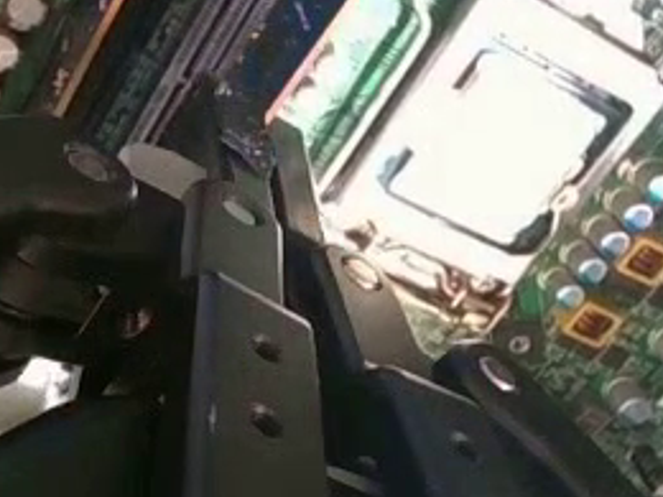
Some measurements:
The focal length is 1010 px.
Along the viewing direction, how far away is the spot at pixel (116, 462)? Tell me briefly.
About 8.0 centimeters.
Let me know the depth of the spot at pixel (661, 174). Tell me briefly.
21.4 centimeters from the camera.
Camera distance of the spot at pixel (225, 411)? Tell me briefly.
The camera is 8.2 centimeters from the spot at pixel (225, 411).
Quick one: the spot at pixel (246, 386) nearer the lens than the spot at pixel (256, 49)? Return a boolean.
True
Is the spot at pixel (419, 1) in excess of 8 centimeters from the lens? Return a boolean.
True
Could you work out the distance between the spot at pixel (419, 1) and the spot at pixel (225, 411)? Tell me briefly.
Around 12.1 centimeters, point to point.
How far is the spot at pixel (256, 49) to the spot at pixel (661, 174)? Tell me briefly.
9.0 centimeters
